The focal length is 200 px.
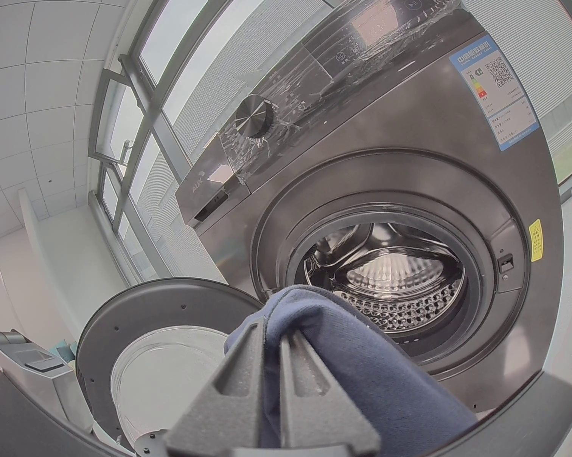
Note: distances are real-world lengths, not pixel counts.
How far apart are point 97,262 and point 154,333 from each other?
12.936 ft

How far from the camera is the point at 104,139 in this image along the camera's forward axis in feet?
5.99

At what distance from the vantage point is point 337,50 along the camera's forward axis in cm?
16.5

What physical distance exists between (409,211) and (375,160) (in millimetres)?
72

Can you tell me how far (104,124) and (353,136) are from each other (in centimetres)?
298.1

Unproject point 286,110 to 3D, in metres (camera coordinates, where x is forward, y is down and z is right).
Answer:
(0.218, -0.145, 0.002)

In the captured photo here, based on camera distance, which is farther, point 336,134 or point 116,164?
point 116,164

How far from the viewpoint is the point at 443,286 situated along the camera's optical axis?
0.46m

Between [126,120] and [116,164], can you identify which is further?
[116,164]

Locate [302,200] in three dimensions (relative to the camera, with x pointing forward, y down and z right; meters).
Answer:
(0.276, -0.040, 0.024)

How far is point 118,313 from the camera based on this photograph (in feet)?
0.81

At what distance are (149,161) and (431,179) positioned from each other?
7.390ft

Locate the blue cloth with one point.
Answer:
(365, 381)

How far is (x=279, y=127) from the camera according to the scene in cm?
23.0

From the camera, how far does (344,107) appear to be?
192mm

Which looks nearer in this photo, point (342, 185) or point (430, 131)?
point (430, 131)

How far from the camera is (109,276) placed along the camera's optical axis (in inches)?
105.47

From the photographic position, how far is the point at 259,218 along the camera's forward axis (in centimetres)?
31.9
